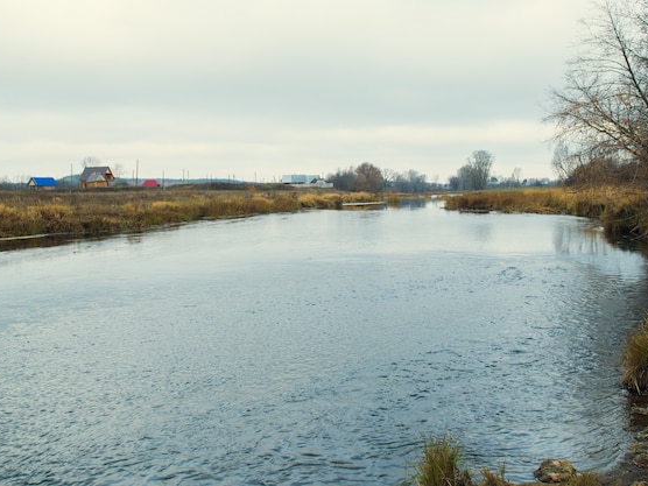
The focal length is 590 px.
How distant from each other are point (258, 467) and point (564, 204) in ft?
146

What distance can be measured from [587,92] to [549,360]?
404 inches

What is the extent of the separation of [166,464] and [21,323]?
275 inches

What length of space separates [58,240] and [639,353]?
25.1 meters

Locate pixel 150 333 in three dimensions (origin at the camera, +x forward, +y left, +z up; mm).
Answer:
(10468, 3057, -1606)

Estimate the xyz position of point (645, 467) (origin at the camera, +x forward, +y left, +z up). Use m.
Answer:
(5.09, -2.78, -1.95)

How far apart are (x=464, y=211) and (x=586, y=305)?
130 feet

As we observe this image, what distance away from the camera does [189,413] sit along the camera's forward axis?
22.7ft

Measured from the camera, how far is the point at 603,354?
8632 millimetres

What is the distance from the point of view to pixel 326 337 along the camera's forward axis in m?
10.0

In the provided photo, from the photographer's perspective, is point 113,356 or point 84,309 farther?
point 84,309

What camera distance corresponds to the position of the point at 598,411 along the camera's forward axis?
21.5 ft

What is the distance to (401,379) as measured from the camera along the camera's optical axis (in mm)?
7861

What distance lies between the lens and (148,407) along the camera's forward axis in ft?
23.3

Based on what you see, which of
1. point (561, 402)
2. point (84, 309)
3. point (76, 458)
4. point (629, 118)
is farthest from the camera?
point (629, 118)

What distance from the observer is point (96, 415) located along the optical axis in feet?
22.6

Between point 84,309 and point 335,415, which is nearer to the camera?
point 335,415

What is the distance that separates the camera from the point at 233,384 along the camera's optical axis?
25.8ft

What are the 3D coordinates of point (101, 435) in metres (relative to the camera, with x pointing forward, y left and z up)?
(6.37, 2.38, -2.06)

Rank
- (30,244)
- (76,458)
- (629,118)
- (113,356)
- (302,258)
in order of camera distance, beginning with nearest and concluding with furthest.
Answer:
(76,458), (113,356), (629,118), (302,258), (30,244)

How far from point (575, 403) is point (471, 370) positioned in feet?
5.24

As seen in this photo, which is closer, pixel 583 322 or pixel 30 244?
pixel 583 322

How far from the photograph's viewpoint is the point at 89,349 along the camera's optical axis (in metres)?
9.55
